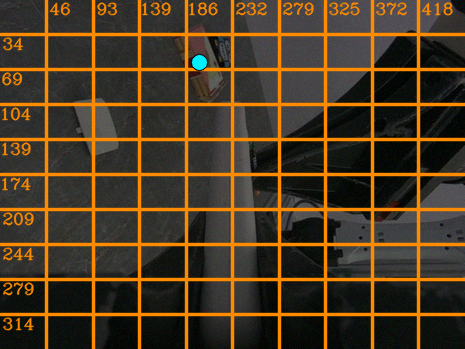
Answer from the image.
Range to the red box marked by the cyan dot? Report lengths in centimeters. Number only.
43.9
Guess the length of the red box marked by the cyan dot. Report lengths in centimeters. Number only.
9.9
